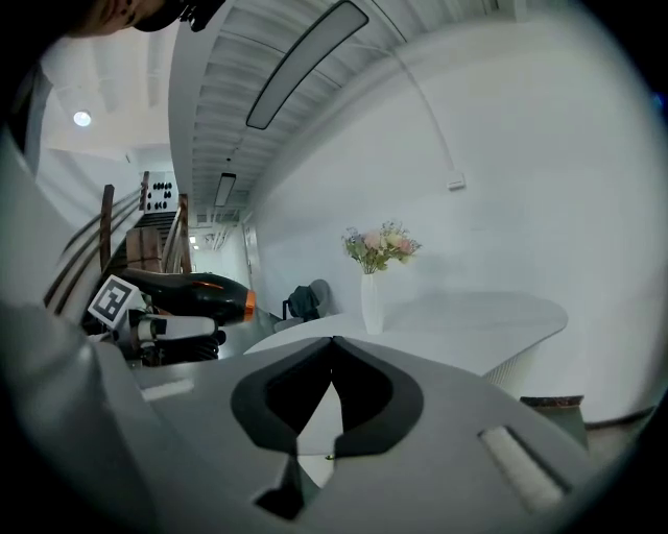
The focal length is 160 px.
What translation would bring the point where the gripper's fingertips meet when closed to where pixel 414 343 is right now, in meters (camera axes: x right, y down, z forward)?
(0.241, 0.184, 0.297)

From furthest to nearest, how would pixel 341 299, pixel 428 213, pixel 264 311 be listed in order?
pixel 264 311, pixel 341 299, pixel 428 213

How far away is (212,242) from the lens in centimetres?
351.1

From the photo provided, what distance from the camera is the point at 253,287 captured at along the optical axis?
3547mm

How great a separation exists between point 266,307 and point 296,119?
10.341 ft

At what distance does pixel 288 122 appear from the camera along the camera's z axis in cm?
141.2

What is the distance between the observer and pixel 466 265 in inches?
26.62

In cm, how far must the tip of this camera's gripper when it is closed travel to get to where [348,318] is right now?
60.2

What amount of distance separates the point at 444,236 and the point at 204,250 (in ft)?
15.513

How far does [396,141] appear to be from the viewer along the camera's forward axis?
0.824 m

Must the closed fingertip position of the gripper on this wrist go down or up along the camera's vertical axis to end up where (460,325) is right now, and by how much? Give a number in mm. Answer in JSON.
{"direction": "down", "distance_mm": 158}

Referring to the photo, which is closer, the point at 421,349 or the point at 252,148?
the point at 421,349

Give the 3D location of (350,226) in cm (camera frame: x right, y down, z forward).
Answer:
(12.0, -28.1, 120.5)

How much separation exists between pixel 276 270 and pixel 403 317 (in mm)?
2105

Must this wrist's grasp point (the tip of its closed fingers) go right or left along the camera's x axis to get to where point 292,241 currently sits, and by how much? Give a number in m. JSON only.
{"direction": "left", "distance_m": 0.499}

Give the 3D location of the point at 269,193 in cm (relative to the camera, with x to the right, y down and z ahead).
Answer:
(-99.2, -106.3, 219.7)

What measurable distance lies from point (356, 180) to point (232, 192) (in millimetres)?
2966

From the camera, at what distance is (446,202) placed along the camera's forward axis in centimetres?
70.6

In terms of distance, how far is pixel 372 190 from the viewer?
40.13 inches

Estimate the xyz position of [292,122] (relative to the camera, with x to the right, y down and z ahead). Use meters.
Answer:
(-0.482, -1.615, 1.424)

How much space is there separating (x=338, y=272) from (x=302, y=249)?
0.586 meters

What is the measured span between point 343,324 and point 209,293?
0.519 metres

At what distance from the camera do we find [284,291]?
2.219 metres

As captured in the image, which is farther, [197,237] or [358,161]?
[197,237]

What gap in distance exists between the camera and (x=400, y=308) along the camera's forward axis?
2.270 ft

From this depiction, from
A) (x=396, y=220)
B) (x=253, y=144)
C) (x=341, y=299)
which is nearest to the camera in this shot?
(x=396, y=220)

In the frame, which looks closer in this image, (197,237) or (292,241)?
(292,241)
